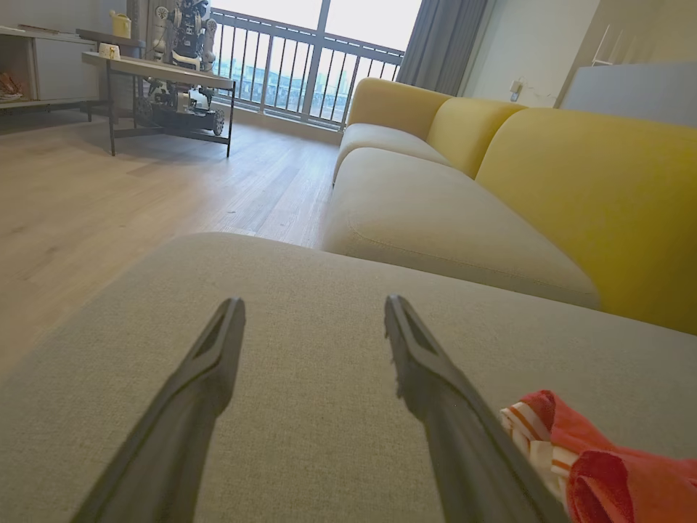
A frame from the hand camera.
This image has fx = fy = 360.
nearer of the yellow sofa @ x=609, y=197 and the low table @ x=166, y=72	the yellow sofa
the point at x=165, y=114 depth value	2.52 m
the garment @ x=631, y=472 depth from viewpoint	0.20 m
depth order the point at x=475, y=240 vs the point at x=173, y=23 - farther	the point at x=173, y=23
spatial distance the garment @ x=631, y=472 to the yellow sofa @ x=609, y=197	0.85 m
